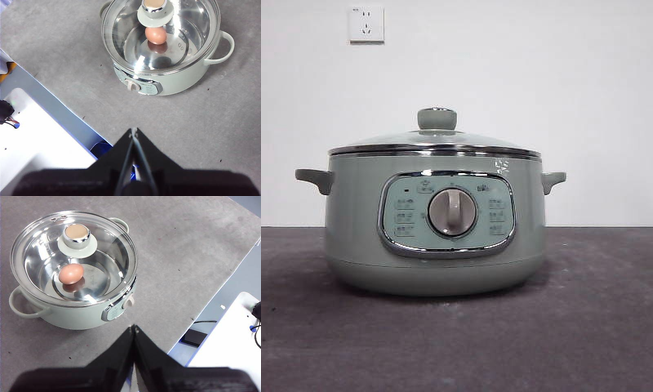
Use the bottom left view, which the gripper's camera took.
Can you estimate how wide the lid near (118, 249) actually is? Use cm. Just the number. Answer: 24.3
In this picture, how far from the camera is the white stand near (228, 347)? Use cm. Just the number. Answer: 47.7
